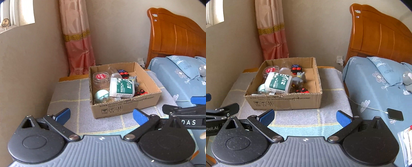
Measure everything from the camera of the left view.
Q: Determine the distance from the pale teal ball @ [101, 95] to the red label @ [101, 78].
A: Best guess: 0.090 m.
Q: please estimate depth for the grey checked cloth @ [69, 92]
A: Close to 0.427 m.
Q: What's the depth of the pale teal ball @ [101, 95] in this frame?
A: It's about 0.351 m away.
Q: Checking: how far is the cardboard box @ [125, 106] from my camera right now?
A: Somewhere near 0.302 m.
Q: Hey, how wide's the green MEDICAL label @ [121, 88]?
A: About 0.054 m, judging by the image.
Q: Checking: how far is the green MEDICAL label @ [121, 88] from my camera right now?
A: That's 0.312 m.
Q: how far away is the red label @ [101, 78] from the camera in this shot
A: It's about 0.409 m away.
